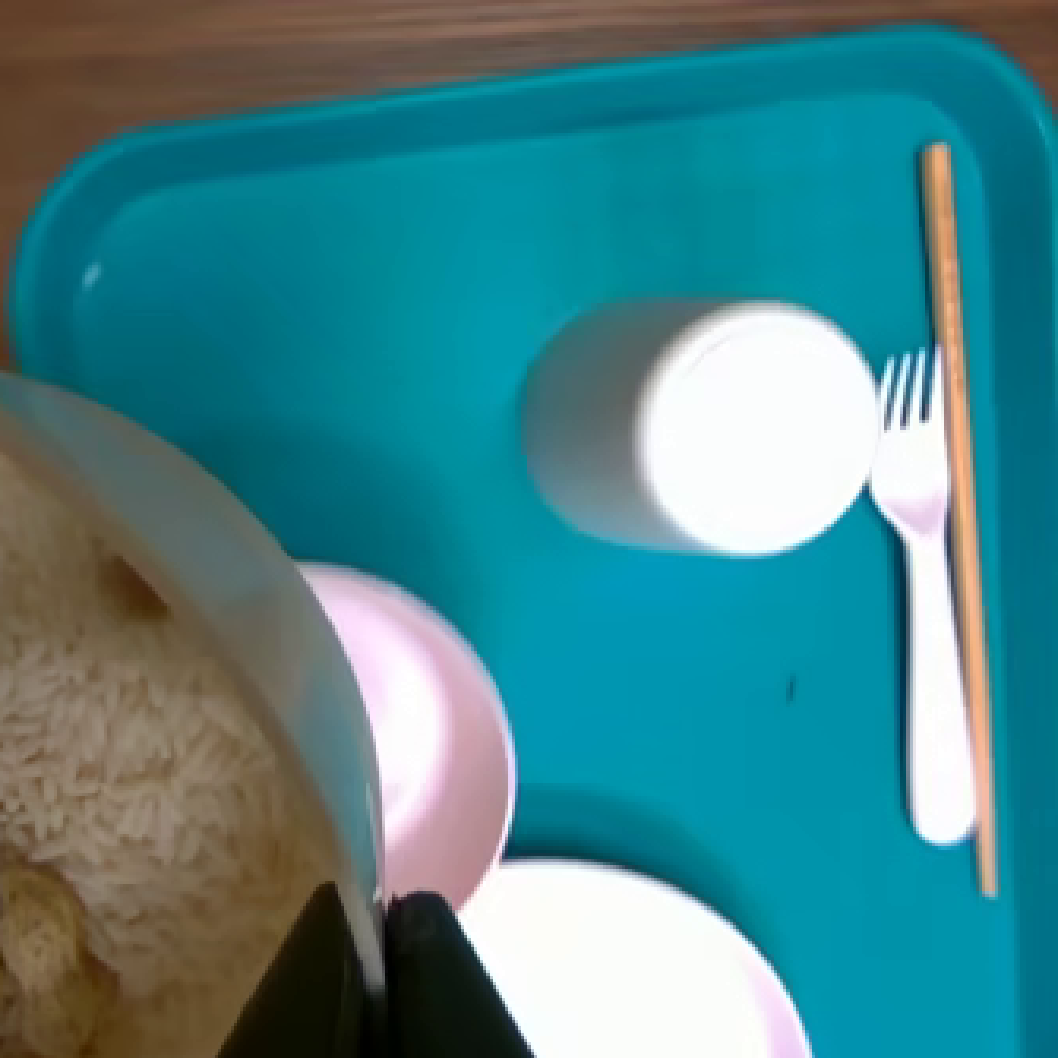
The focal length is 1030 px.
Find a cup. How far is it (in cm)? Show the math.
Position in the image: (702, 415)
Endpoints: (699, 301), (699, 551)
Apparent span = 551 - 301 = 250 px
Real span ~ 5.6 cm
Depth = focal length * real span / apparent span = 1030 * 5.6 / 250 = 23.1 cm
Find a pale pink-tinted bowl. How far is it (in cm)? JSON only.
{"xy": [421, 677], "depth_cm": 28.8}
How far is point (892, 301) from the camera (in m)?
0.306
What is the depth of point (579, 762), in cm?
32.6
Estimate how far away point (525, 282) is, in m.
0.300
